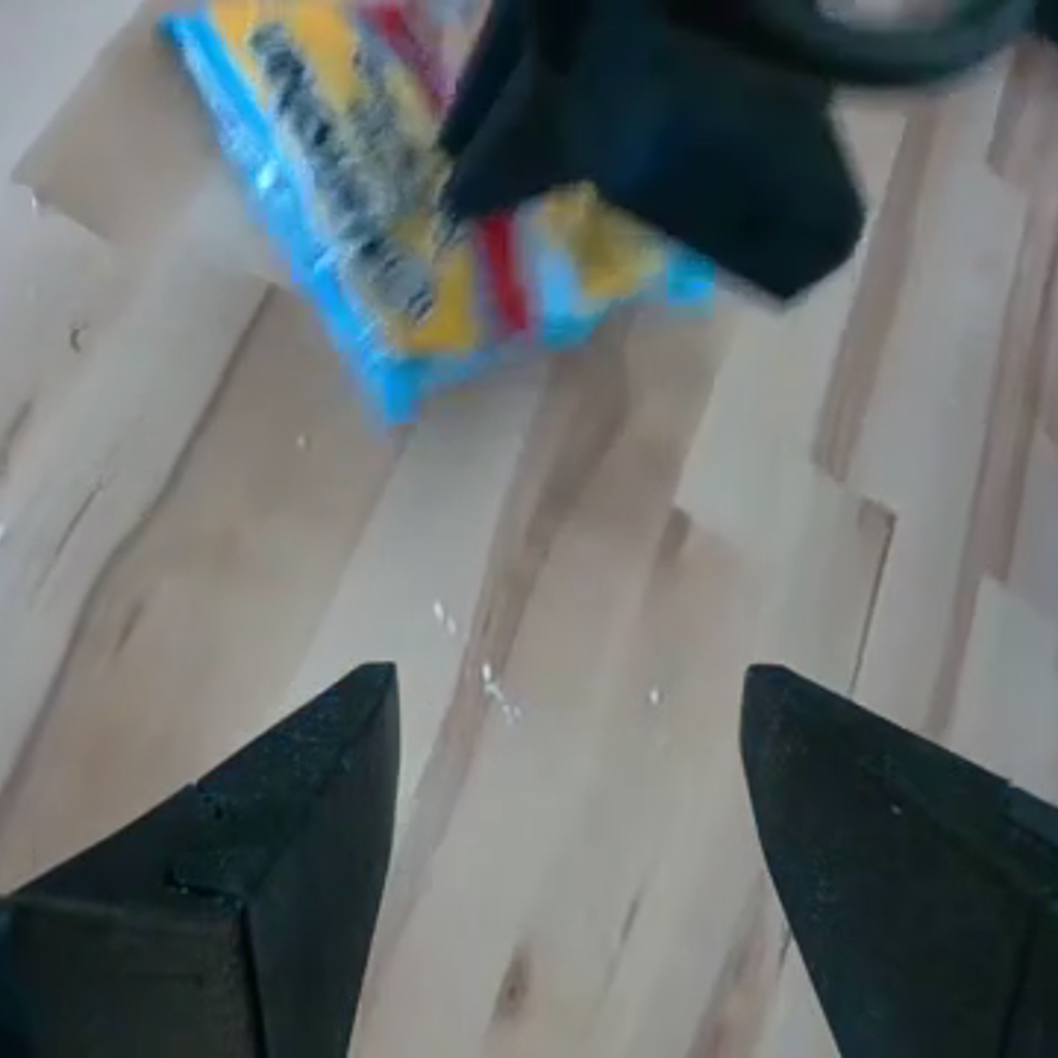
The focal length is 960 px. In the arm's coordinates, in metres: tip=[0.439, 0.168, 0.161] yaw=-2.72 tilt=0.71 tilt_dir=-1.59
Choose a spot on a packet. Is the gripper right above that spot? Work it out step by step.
Packet: pixel (377, 218)
Spot straight below the gripper: (318, 767)
Offset right in the picture ~ 0.004 m
Offset up in the picture ~ 0.151 m
Picture right, in the arm's axes = (cos(yaw), sin(yaw)) = (cos(-2.72), sin(-2.72)) = (-0.912, -0.409)
Picture up, in the arm's axes = (-sin(yaw), cos(yaw)) = (0.409, -0.912)
Move = offset right * picture right + offset up * picture up = 0.004 * (-0.912, -0.409) + 0.151 * (0.409, -0.912) = (0.058, -0.139) m
New position = tip + move = (0.439, 0.168) + (0.058, -0.139) = (0.497, 0.029) m
Distance to move = sqrt(0.058**2 + (-0.139)**2) = 0.151 m
Lined up (within 0.02 m)? 0.151 >= 0.02, so no
